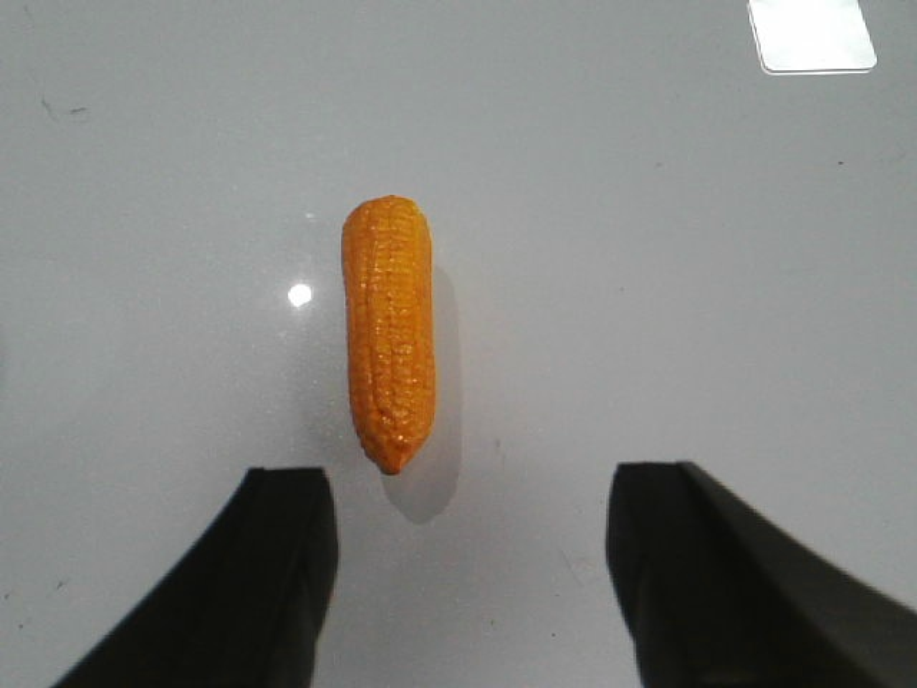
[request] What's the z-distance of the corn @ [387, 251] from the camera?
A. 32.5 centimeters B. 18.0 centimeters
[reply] A
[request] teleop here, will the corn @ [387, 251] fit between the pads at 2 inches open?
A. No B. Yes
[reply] B
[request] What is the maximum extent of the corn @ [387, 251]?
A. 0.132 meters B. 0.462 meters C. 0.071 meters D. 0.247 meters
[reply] A
